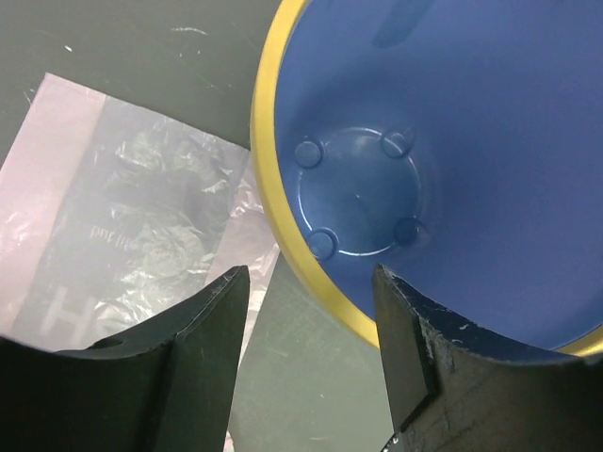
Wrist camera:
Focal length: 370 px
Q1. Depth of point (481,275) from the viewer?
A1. About 11.6 inches.

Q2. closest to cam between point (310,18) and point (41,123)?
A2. Going with point (310,18).

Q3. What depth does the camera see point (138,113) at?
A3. The camera is 16.5 inches from point (138,113).

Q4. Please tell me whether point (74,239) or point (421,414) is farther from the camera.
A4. I'd go with point (74,239).

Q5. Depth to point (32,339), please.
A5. I'd say 15.6 inches.

